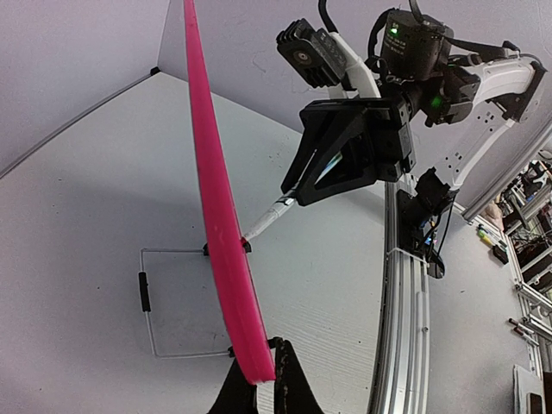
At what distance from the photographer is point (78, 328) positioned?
0.29m

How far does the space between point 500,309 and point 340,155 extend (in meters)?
0.72

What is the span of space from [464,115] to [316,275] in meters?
0.33

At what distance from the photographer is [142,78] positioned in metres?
0.72

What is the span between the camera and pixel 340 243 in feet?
1.78

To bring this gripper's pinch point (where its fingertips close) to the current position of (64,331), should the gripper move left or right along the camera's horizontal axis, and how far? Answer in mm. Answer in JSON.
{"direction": "left", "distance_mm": 258}

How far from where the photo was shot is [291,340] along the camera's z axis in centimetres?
38.7

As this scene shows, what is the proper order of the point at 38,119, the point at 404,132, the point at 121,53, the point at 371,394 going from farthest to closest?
the point at 121,53 → the point at 38,119 → the point at 371,394 → the point at 404,132

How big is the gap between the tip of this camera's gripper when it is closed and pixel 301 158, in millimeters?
154

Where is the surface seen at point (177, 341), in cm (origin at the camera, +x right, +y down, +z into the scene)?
(-11.7, 17.9, 33.5)

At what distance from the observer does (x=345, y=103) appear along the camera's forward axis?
23.0cm

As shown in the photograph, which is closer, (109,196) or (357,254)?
(109,196)

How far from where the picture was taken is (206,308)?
0.38 metres

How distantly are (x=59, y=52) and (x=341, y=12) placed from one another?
24.06 inches

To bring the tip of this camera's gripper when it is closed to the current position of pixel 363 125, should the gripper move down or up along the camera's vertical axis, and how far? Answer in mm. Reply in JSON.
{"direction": "up", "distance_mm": 111}

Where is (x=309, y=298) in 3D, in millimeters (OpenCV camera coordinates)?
(64, 152, 441)

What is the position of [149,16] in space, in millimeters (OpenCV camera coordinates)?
(-308, -477, 613)

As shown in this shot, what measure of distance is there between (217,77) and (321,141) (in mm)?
639

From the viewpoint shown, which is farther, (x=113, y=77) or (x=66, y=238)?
(x=113, y=77)

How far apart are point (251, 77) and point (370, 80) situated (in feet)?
1.89

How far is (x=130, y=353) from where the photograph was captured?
0.992 feet

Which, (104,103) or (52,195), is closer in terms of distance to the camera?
(52,195)

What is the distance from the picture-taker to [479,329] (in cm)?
50.0

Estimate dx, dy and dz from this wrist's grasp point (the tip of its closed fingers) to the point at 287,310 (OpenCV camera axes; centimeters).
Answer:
(2.8, 11.0, 32.4)

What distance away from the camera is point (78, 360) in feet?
0.88

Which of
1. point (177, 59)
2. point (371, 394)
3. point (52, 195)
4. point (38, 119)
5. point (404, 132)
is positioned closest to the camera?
point (404, 132)

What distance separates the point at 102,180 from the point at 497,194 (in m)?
0.98
